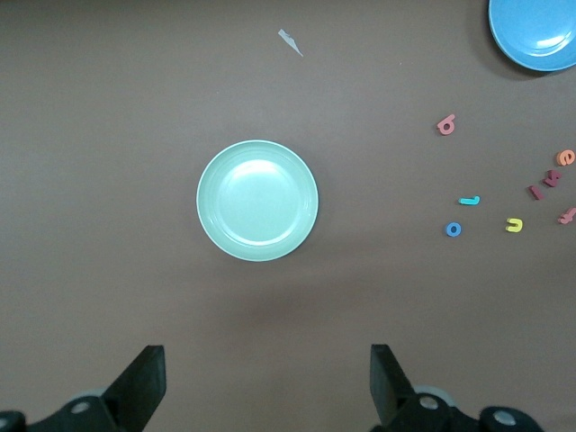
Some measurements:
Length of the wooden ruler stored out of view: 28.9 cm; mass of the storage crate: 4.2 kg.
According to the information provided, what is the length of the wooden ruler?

The stated length of the wooden ruler is 28.9 cm.

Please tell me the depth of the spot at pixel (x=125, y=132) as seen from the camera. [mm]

573

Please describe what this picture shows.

The picture shows a brown-grey surface viewed from above, holding two plates, several small colourful letter-like pieces and a small pale pointed object, with two dark gripper parts at the bottom edge.

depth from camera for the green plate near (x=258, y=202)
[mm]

587

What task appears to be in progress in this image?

Possibly tabletop object manipulation

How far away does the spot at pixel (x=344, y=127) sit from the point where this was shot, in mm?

578

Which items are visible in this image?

Two plates, colourful letter-like pieces, a pale pointed object, dark gripper parts

